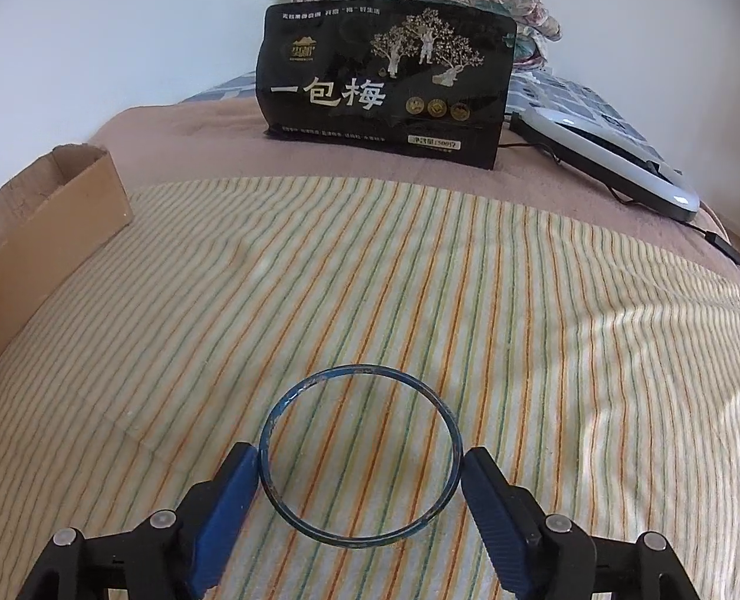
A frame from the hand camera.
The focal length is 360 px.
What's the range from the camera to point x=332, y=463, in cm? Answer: 12.2cm
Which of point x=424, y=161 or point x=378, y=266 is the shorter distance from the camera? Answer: Point x=378, y=266
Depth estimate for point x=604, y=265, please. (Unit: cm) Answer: 20.9cm
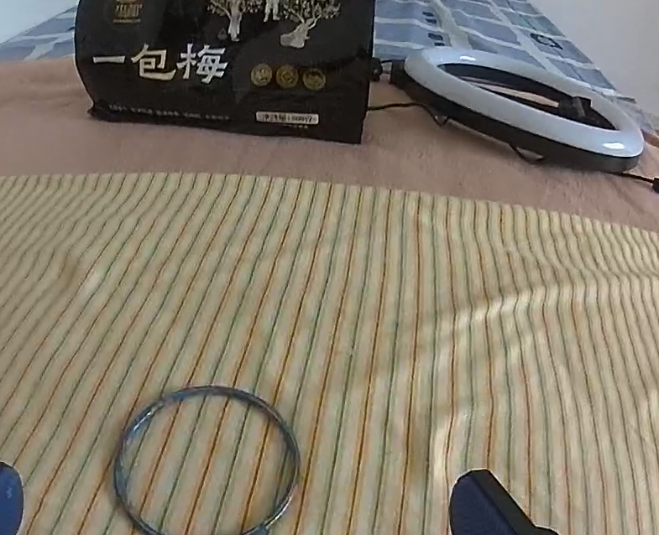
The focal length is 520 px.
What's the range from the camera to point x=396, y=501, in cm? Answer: 17.6cm
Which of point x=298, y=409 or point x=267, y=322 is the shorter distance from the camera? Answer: Point x=298, y=409
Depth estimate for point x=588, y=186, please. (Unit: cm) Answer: 38.2cm
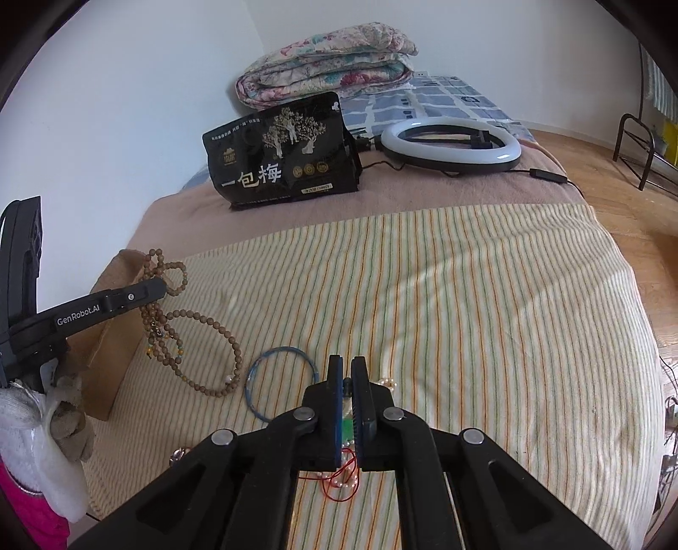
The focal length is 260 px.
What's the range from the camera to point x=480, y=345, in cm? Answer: 18.4cm
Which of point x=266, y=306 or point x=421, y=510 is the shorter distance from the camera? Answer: Point x=421, y=510
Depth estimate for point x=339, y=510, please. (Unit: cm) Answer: 14.0cm
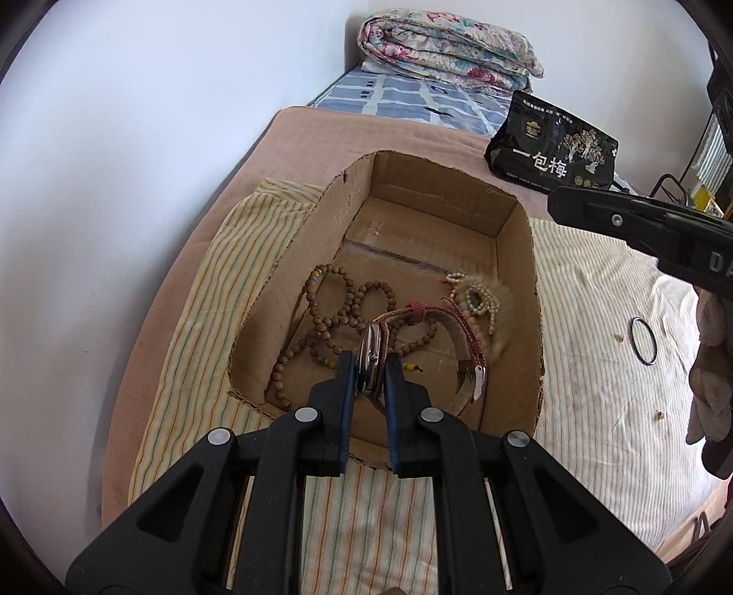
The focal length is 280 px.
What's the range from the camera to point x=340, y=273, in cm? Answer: 23.2cm
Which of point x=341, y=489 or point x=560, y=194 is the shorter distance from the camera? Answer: Point x=560, y=194
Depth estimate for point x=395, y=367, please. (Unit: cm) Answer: 10.5cm
